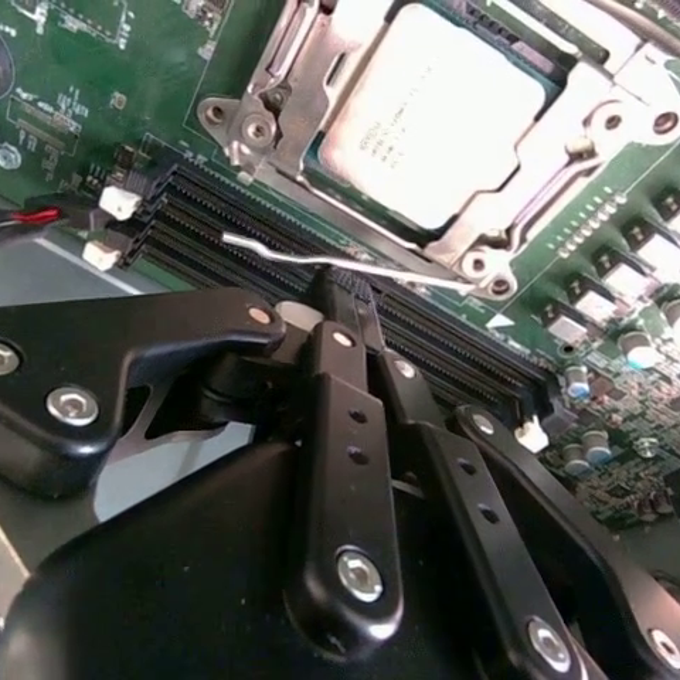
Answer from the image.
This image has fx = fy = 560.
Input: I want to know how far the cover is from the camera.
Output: 13.4 cm
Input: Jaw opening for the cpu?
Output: 4.3 cm
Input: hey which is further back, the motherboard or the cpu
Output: the motherboard
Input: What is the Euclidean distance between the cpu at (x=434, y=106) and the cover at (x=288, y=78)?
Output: 3.5 cm
